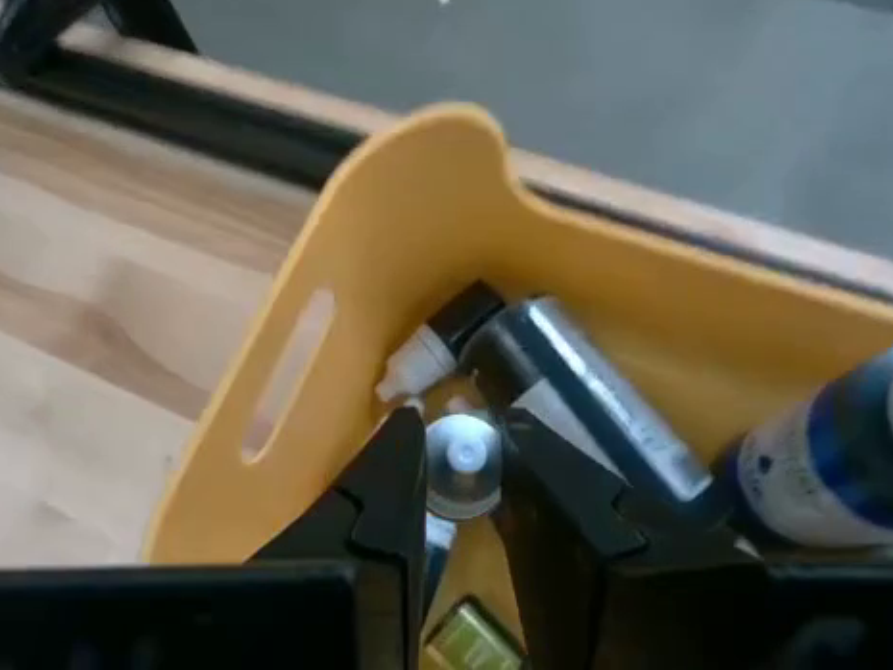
[request] For the white cap located at [419, 363], is its width over 3 cm? True or false?
[reply] False
[request] For this image, determine the depth of the white cap located at [419, 363]. Tell me briefly.
[reply] Around 18.9 cm.
[request] how long is the thing, the white cap located at [419, 363]
Tell me briefly.
[reply] It measures roughly 2.6 cm.
[request] What's the camera's distance to the bin? Tell me briefly.
[reply] I'd estimate 17.4 cm.
